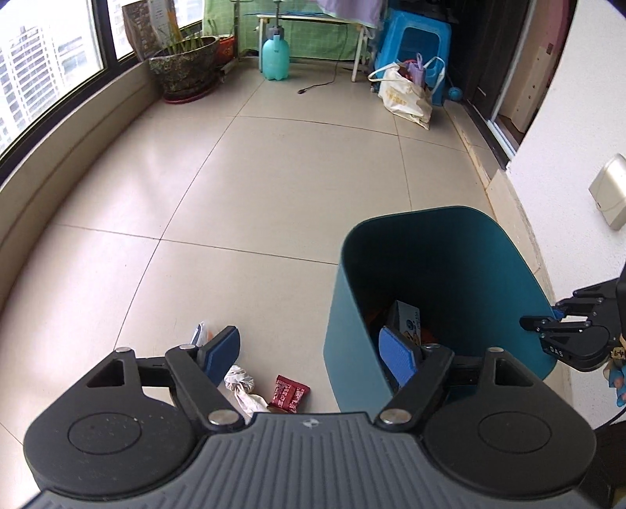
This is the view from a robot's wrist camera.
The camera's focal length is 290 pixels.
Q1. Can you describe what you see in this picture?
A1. My gripper is over the tiled floor of a sunlit balcony, with a bin and a few bits of litter close by and a potted plant, a spray bottle and stools further back.

Q2. Checking: how far is the spot at (193, 488) from my camera right now, in cm? Answer in a sentence.
A2. It's about 3.8 centimetres away.

Q3. What is the depth separation between the teal trash bin at (438, 251) and the spot at (467, 202), the farther of the two, in cm? Tell me briefly.
A3. 36.8 centimetres more distance.

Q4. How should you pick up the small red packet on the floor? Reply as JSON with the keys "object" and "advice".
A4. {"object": "small red packet", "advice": "Come down from above with the jaws open, close them gently across the packet, and avoid pressing hard against the tiles."}

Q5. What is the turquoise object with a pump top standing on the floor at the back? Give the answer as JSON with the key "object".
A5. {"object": "spray bottle"}

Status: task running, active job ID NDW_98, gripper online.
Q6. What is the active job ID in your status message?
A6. The active job ID is NDW_98.

Q7. What's the camera's distance to the spot at (178, 364), in cm? Tell me briefly.
A7. Close to 8.3 centimetres.

